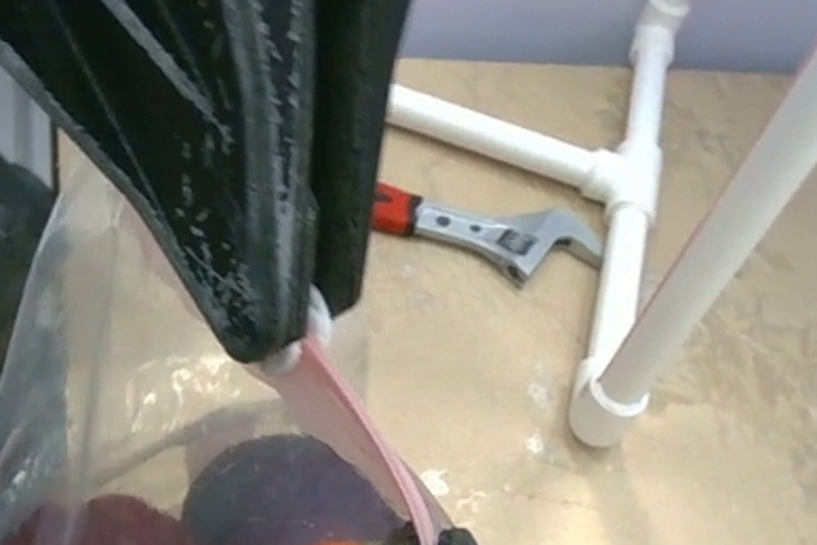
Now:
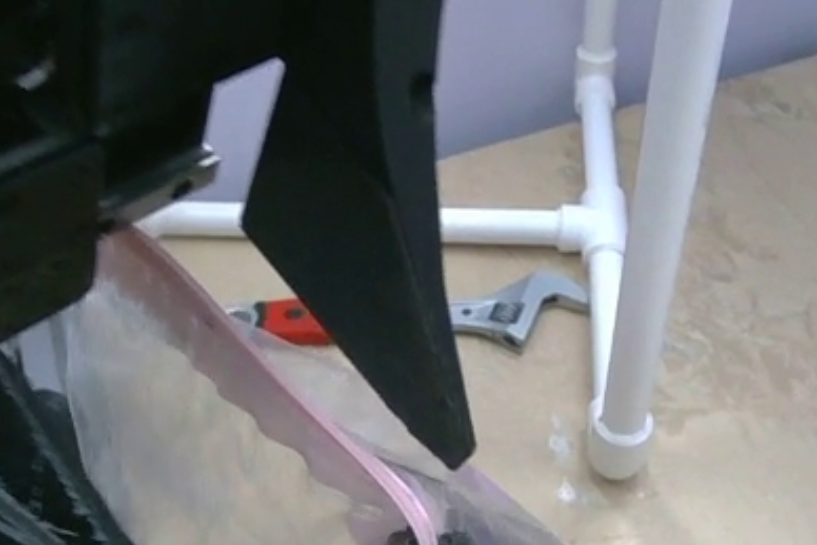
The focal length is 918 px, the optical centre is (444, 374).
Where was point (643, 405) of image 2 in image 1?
[648, 379]
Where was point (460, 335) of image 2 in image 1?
[461, 248]
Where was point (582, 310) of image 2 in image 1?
[593, 262]
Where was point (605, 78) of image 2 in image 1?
[669, 33]
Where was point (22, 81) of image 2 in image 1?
moved
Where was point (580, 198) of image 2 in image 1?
[616, 148]
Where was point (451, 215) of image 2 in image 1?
[476, 120]
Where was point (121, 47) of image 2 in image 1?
moved
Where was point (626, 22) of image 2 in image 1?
out of view
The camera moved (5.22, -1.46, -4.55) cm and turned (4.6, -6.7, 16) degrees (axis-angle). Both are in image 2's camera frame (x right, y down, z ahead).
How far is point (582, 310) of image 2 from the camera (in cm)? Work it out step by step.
Match in image 1: (593, 262)
Lens distortion: small
With the camera's turn undone = (593, 262) rotated by (-4.6, 6.7, -16) degrees = (675, 281)
Parallax in x = 675 − 582 = 93 px
Pixels from centre = 675 − 444 = 231 px
Depth = (focal length × move right − pixels from centre × move ahead) / parallax = (918 × 5.22 − 231 × (-4.55)) / 93 = (4791.96 − (-1051.05)) / 93 = 5843.01 / 93 = 62.8 cm
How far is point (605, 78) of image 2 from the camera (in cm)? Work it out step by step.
Match in image 1: (669, 33)
Lens distortion: small
With the camera's turn undone = (669, 33) rotated by (-4.6, 6.7, -16) degrees = (683, 42)
Parallax in x = 683 − 605 = 78 px
Pixels from centre = 683 − 444 = 239 px
Depth = (focal length × move right − pixels from centre × move ahead) / parallax = (918 × 5.22 − 239 × (-4.55)) / 78 = (4791.96 − (-1087.45)) / 78 = 5879.41 / 78 = 75.4 cm
